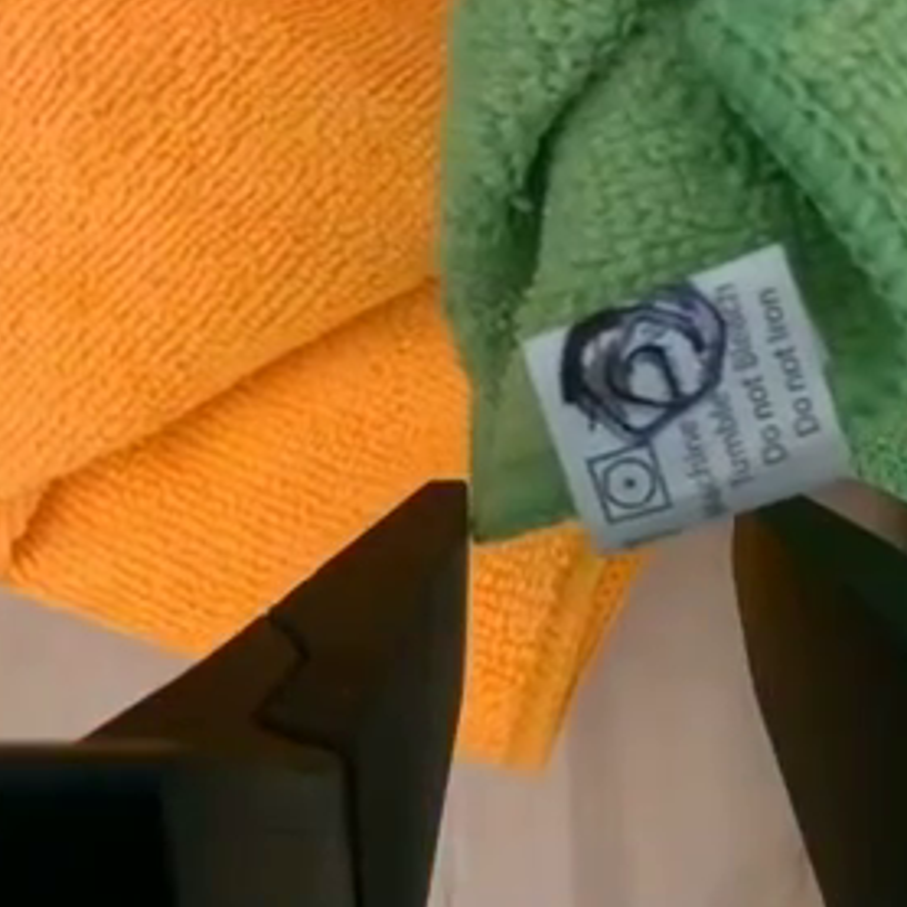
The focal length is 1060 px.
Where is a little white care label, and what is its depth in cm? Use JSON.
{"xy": [696, 409], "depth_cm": 8.5}
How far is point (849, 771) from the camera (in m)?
0.080
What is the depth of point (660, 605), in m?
0.168
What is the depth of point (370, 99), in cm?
14.6
